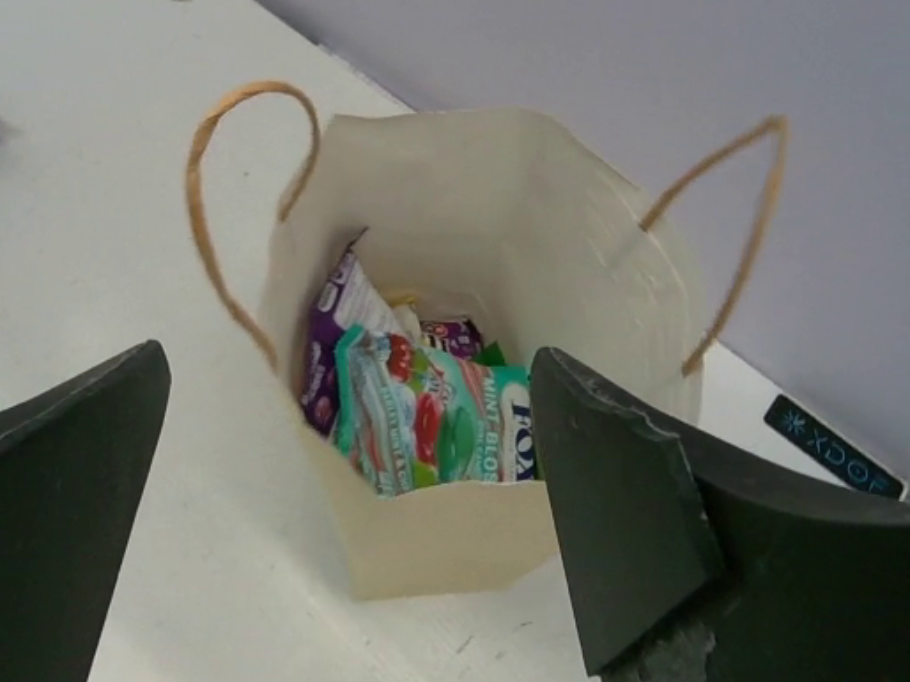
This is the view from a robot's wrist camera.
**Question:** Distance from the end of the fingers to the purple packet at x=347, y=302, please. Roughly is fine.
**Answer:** It's 11 inches.

